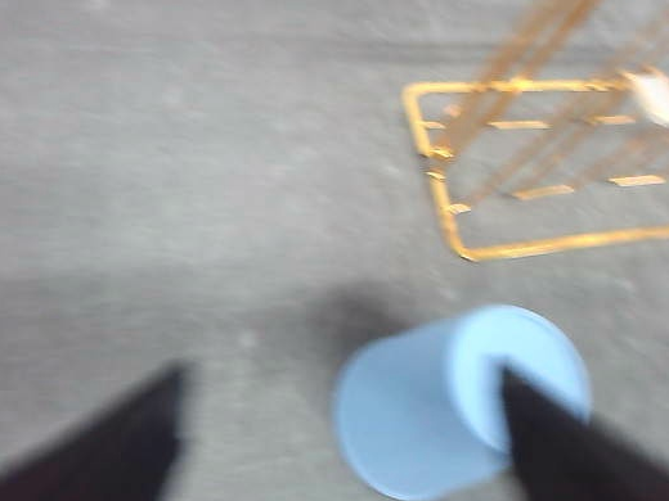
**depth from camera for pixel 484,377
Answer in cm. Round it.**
Estimated at 22 cm.

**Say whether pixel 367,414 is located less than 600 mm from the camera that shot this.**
Yes.

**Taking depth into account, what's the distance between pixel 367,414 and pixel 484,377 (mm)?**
Roughly 80 mm.

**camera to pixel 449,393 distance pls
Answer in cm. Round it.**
It's about 21 cm away.

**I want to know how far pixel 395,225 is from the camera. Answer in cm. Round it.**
36 cm, roughly.

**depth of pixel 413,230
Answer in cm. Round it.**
I'd estimate 36 cm.

